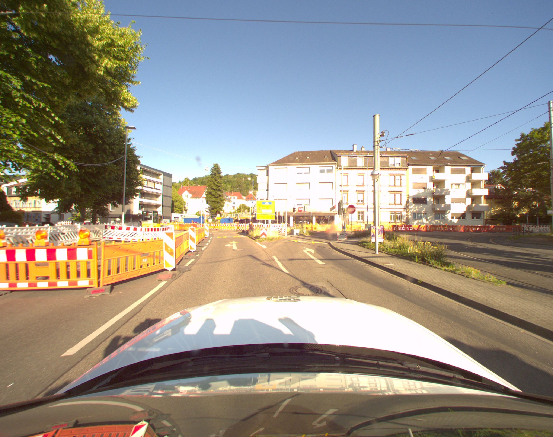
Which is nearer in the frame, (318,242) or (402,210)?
(318,242)

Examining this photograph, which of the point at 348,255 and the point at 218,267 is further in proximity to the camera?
the point at 348,255

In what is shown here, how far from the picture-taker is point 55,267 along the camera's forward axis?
6.88 metres

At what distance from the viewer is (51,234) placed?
9157 mm

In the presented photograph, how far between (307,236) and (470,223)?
117 ft

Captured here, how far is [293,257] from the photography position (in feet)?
30.3

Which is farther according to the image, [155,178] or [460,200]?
[155,178]

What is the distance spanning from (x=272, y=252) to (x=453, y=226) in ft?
111

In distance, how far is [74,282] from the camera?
4.76 metres

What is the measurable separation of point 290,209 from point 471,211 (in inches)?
1303

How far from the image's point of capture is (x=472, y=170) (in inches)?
1558

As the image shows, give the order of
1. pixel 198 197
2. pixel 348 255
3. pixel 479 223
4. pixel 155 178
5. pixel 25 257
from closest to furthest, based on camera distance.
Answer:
pixel 25 257 → pixel 348 255 → pixel 479 223 → pixel 155 178 → pixel 198 197

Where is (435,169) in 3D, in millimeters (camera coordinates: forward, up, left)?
(39297, 8862, -29510)

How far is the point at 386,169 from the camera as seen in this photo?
37942mm

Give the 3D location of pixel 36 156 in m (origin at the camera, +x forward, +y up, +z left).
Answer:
(7.35, 2.13, 8.65)

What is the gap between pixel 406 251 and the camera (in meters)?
9.05

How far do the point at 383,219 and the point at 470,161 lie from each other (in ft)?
65.1

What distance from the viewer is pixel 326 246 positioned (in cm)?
1309

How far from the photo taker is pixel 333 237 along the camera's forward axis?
20.2 meters

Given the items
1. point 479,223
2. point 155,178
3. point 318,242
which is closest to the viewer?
point 318,242

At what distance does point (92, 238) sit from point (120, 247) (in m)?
10.1

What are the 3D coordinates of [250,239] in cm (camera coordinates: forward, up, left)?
(1827, -196, 263)

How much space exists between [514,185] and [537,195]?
19126 mm
